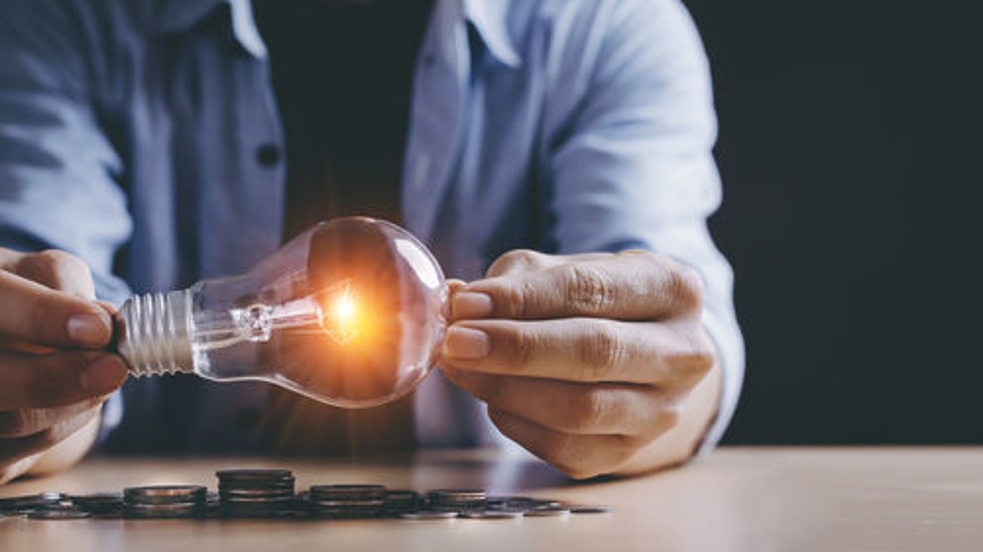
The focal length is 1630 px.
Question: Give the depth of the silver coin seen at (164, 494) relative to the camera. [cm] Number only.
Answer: 50.1

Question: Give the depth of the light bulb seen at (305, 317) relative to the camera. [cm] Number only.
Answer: 51.5

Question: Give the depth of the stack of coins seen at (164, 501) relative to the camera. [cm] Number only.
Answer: 50.0

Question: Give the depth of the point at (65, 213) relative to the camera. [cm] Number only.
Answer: 73.6

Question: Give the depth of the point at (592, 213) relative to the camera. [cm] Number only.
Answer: 74.6

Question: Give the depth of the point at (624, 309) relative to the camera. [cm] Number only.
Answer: 58.1

